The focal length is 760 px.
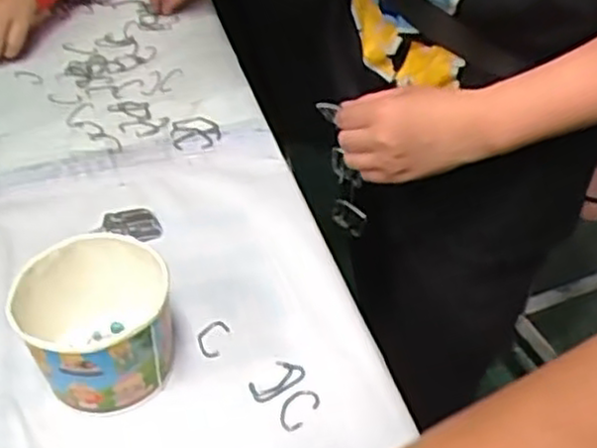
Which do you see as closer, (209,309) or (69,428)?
(69,428)

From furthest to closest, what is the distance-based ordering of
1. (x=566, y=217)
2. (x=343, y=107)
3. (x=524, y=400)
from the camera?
(x=566, y=217)
(x=343, y=107)
(x=524, y=400)

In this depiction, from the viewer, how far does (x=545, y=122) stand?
531mm

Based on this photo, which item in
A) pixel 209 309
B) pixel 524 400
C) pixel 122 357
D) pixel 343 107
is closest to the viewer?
pixel 524 400

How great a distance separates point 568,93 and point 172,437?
0.345m

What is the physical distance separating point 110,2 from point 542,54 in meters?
0.558

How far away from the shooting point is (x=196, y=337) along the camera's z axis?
1.643 ft

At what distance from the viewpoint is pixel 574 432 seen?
279 mm

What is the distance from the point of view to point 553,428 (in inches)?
11.05

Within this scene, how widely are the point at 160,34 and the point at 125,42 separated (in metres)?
0.040

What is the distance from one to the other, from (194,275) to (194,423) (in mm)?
129

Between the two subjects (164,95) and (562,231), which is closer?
(562,231)

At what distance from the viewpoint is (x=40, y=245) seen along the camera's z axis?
0.573m

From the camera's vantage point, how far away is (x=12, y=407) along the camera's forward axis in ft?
1.532

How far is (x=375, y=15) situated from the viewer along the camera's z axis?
61.7 centimetres

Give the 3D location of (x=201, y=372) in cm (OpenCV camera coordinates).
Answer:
(-6.2, 9.4, 47.9)

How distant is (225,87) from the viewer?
2.413 feet

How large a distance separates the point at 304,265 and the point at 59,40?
0.457 metres

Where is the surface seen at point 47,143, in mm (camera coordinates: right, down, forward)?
(-230, -74, 686)

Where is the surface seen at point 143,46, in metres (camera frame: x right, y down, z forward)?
(-0.168, -0.192, 0.812)

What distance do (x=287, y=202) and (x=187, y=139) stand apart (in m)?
0.128

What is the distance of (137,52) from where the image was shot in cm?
80.2

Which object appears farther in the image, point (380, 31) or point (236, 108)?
point (236, 108)
